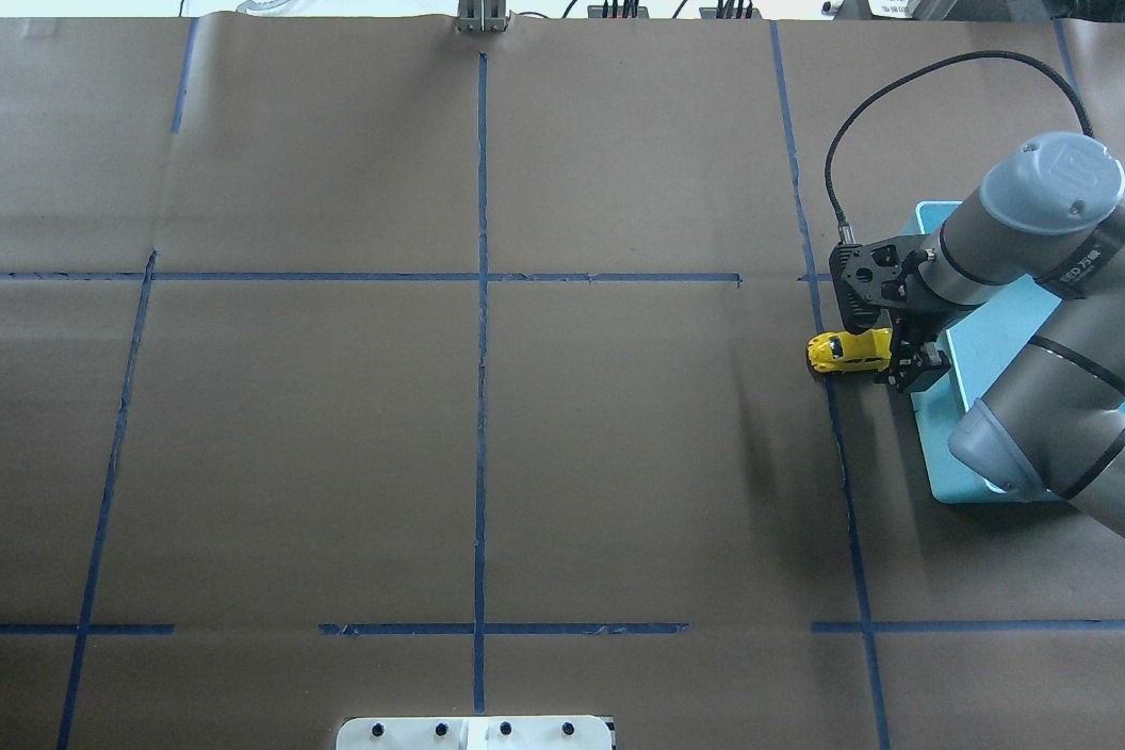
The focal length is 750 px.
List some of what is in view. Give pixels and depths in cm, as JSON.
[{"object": "aluminium frame post", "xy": [482, 7], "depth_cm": 99.2}]
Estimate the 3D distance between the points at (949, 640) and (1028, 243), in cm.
43.1
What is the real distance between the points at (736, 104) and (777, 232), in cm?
19.3
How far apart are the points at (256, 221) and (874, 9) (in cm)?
92.7
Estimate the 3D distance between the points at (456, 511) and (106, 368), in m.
0.44
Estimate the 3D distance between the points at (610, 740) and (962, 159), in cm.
83.9
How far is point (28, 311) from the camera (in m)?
0.88
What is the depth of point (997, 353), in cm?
86.1
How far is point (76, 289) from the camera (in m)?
0.89
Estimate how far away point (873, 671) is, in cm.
74.5
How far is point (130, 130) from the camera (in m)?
0.97
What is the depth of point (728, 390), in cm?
85.1
